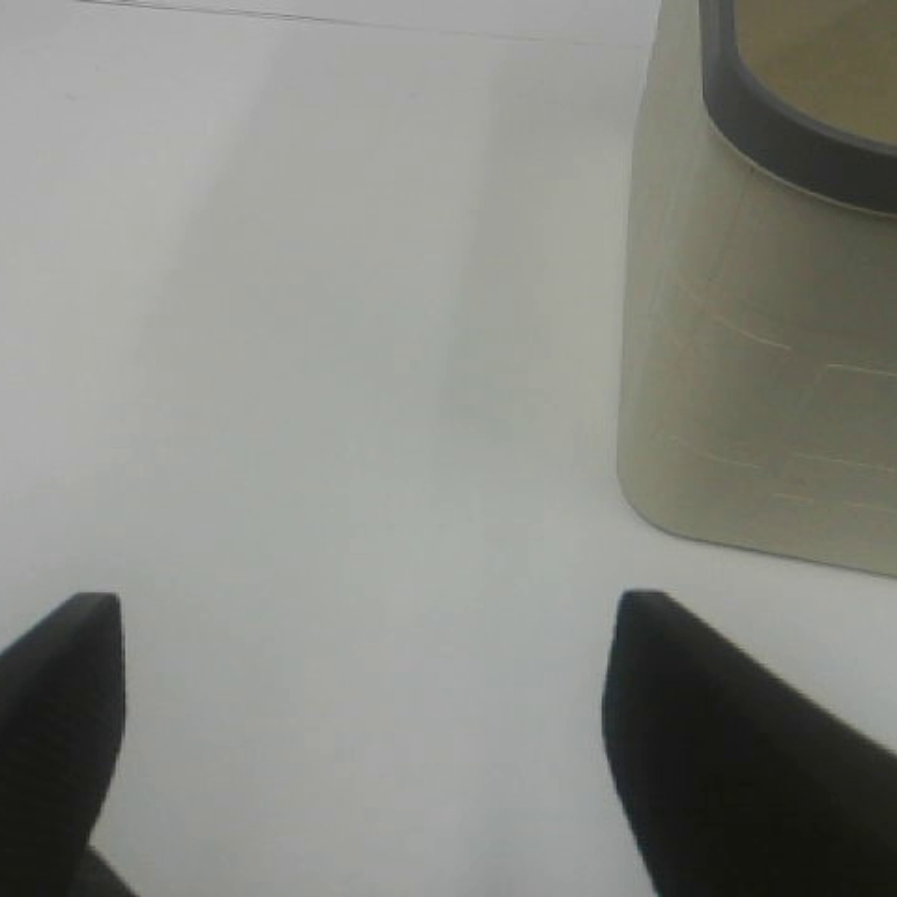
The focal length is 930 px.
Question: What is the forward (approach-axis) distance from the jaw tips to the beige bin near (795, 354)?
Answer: about 19.0 cm

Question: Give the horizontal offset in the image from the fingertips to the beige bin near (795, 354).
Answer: right by 14.5 cm

